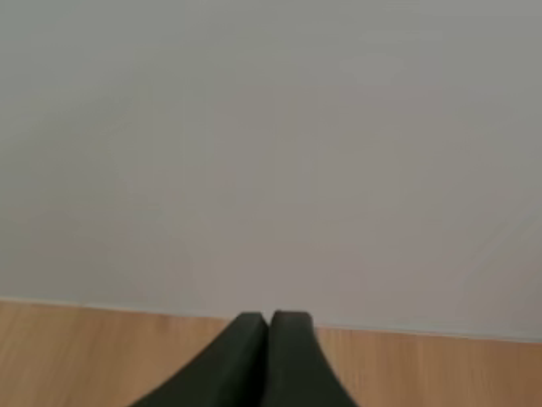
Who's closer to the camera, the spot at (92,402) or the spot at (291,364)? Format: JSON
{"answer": "spot at (291,364)"}
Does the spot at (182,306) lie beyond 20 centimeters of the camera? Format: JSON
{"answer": true}
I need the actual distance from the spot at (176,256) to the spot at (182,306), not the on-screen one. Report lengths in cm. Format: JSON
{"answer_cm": 5.4}
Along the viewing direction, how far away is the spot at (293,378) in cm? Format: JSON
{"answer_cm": 9.2}
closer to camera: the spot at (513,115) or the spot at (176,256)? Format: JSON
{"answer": "spot at (513,115)"}
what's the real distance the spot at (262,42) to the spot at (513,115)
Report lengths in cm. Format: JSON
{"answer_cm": 17.8}
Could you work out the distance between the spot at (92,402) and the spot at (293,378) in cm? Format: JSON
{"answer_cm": 42.3}
